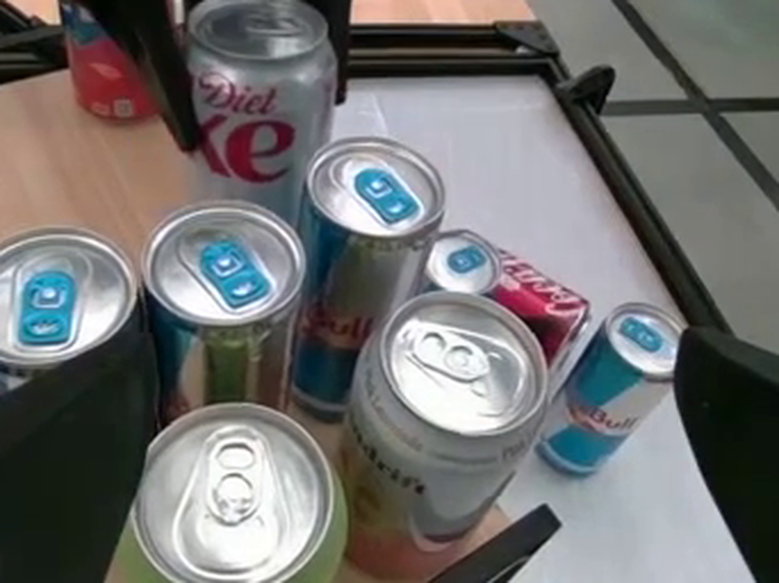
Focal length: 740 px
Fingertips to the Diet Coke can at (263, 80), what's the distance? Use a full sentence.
Measured at the fingertips, my distance to the Diet Coke can at (263, 80) is 7.4 in.
